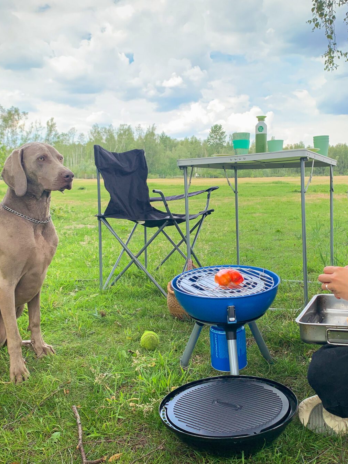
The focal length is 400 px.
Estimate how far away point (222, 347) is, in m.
2.320
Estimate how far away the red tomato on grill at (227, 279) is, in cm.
218.8
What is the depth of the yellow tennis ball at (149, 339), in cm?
268.9
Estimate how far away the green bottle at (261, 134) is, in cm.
322.5
